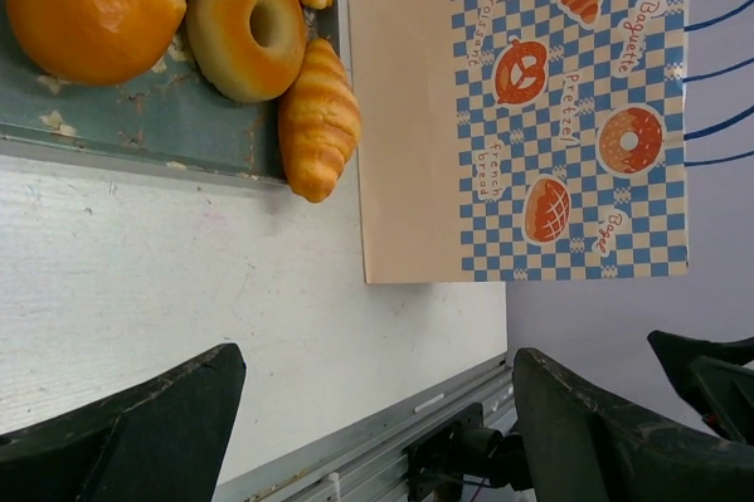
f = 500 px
### If the picture were gradually cropped from its right side, which of the donut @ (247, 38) or the orange pastry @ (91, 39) would survive longer?
A) the donut B) the orange pastry
B

### Drawing a vertical divider line midway between the orange pastry and the donut, which side of it is the orange pastry on, right or left?
A) left B) right
A

### Using screen coordinates where y increases downward, is the dy needed to move a cursor from the croissant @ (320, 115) to the donut negative or positive?
A) positive B) negative
B

### If the gripper sweeps from the far left of the camera view to the far right, does it pass the croissant before or after passing its current position?
A) after B) before
B

### From the wrist camera's view, which side of the croissant faces away from the gripper: left or right?
A) right B) left
B

